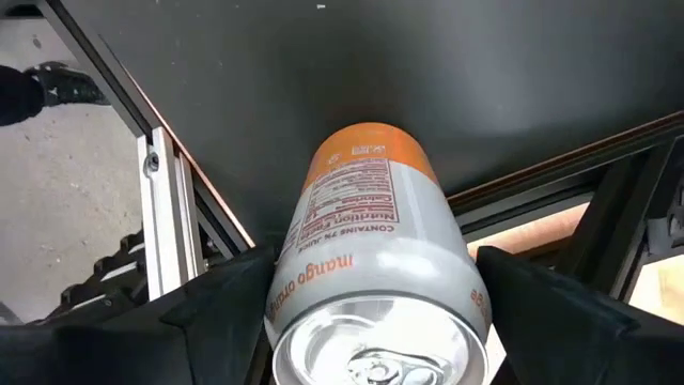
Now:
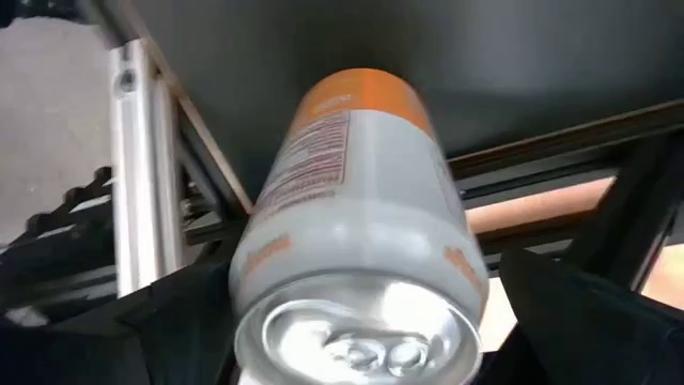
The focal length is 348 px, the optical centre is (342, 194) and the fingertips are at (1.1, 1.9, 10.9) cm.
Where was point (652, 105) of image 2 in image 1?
[630, 129]
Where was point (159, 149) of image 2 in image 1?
[181, 216]
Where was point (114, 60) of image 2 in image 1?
[142, 146]
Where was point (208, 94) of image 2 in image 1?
[221, 160]
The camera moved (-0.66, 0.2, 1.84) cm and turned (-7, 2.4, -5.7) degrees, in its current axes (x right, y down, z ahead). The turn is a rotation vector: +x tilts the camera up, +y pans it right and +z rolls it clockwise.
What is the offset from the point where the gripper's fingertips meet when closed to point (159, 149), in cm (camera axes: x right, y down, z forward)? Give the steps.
Match in image 1: (181, 216)
Lens distortion: small
Without the rotation = (181, 216) rotated by (7, -2.4, 5.7) degrees = (163, 156)
Disparity in y = 156 - 149 = 7 px, too small to triangulate
Depth by eye ≈ 18.1 cm
Right of the camera = (x - centre x) × depth / focal length = (159 - 342) × 18.1 / 348 = -9.5 cm
Down from the camera = (y - centre y) × depth / focal length = (149 - 194) × 18.1 / 348 = -2.3 cm
From the fingertips = (right, down, depth) - fingertips = (-9.5, -2.3, 18.1) - (1.1, 1.9, 10.9) = (-10.6, -4.2, 7.2) cm
Between the fingers? no
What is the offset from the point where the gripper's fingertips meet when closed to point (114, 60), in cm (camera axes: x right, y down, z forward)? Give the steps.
Match in image 1: (142, 146)
Lens distortion: small
Without the rotation = (142, 146) rotated by (7, -2.4, 5.7) degrees = (124, 78)
Disparity in y = 78 - 60 = 18 px
Pixels from centre = 78 - 194 = -116 px
Depth = (focal length × move down - pixels from centre × move ahead) / disparity = (348 × 0.2 - (-116) × 1.84) / 18 = (69.6 - (-213.44)) / 18 = 283.04 / 18 = 15.7 cm
Right of the camera = (x - centre x) × depth / focal length = (114 - 342) × 15.7 / 348 = -10.3 cm
Down from the camera = (y - centre y) × depth / focal length = (60 - 194) × 15.7 / 348 = -6.0 cm
From the fingertips = (right, down, depth) - fingertips = (-10.3, -6.0, 15.7) - (1.1, 1.9, 10.9) = (-11.4, -7.9, 4.8) cm
Between the fingers? no
